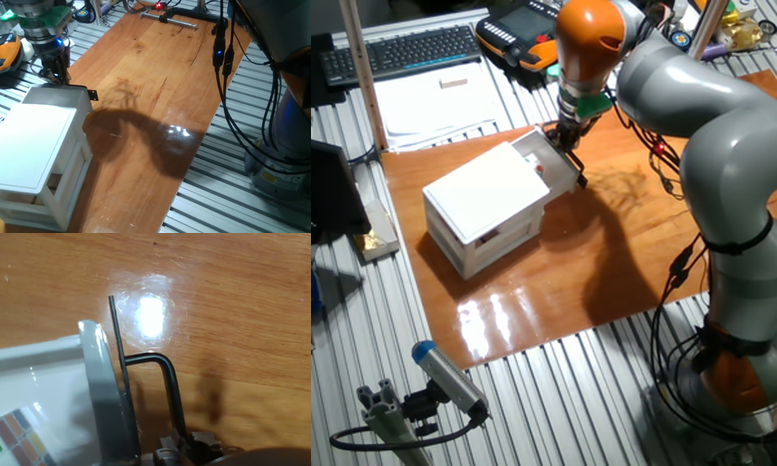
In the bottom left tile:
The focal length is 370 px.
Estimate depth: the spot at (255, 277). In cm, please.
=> 38.2 cm
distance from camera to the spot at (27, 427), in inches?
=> 9.9 in
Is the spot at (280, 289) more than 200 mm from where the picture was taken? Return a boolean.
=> True
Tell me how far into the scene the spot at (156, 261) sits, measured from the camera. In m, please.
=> 0.373 m
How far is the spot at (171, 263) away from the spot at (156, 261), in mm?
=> 16 mm
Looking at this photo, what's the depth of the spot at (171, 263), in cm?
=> 37.4 cm
